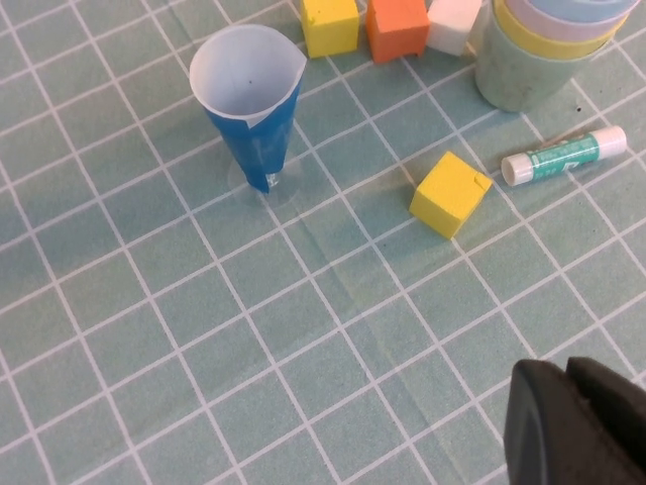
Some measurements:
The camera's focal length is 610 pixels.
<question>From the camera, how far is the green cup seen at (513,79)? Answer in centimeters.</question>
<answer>40.3 cm</answer>
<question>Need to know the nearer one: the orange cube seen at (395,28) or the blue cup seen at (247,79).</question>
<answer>the blue cup</answer>
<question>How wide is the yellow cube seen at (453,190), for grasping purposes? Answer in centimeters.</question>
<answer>3.5 cm</answer>
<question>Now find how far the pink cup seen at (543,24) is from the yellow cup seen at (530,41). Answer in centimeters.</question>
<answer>1.6 cm</answer>
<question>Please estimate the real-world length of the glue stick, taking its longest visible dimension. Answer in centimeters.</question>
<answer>8.6 cm</answer>
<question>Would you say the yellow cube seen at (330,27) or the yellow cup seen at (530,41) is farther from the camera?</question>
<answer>the yellow cube</answer>
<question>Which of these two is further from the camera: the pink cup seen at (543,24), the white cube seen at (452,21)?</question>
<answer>the white cube</answer>
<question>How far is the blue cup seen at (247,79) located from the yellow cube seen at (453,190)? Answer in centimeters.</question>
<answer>14.1 cm</answer>
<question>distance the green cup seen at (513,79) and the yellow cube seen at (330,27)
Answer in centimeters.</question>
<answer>12.8 cm</answer>
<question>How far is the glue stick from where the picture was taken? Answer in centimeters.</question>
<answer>41.5 cm</answer>
